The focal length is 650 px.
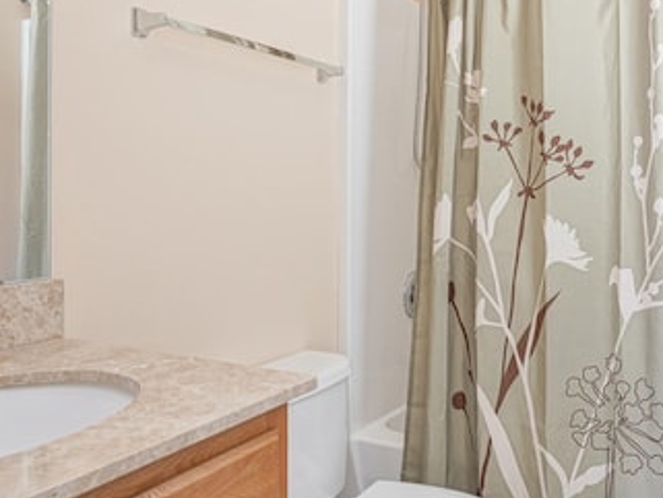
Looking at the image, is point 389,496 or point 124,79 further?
point 389,496

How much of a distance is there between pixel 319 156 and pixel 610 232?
83 cm

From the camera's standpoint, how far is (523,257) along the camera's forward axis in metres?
1.62

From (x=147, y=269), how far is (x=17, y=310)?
0.28m

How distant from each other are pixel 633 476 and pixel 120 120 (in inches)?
54.8

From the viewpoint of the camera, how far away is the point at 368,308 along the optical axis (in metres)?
2.02

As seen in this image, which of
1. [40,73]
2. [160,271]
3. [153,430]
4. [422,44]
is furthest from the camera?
[422,44]

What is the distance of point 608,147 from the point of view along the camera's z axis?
4.94ft

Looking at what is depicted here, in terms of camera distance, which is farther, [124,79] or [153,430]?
[124,79]

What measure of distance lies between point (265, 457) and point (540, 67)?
119 cm

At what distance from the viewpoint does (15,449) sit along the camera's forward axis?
0.98 metres

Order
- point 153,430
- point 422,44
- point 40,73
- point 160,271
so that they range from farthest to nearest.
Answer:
point 422,44, point 160,271, point 40,73, point 153,430

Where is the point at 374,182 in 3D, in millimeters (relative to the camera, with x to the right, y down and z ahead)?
(143, -212, 2035)

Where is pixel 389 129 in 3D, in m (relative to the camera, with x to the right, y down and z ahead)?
(0.19, -0.39, 2.07)

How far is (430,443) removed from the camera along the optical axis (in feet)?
5.78

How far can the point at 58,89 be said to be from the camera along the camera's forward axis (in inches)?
47.7

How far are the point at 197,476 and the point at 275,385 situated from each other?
0.16 meters

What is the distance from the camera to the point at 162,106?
4.60ft

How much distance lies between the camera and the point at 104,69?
1.28m

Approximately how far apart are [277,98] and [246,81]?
125 mm

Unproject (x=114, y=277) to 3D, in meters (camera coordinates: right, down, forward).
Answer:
(-0.41, 0.05, 1.33)

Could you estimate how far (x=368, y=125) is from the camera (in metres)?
1.98
